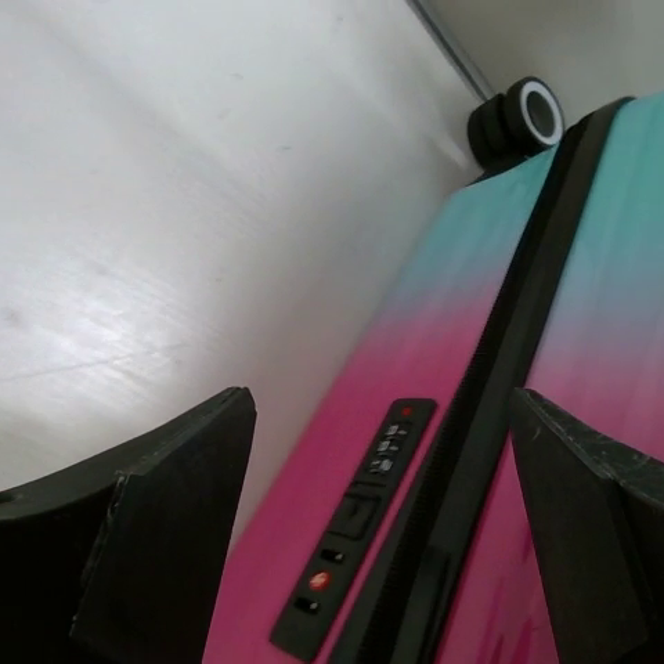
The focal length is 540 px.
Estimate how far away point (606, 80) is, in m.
0.42
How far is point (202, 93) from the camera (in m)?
0.25
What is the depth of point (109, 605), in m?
0.08
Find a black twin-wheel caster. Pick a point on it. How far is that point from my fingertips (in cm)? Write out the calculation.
Where the fingertips would meet: pixel (381, 398), depth ≈ 14.9 cm
Black twin-wheel caster: pixel (519, 123), depth ≈ 36.8 cm
Ahead = object depth - fingertip depth = 36.8 - 14.9 = 21.9 cm
Right of the fingertips ≈ 8.6 cm
Down from the fingertips ≈ -16.4 cm
Total distance = √(ahead² + right² + down²) = √(21.9² + 8.6² + (-16.4)²) = 28.7 cm
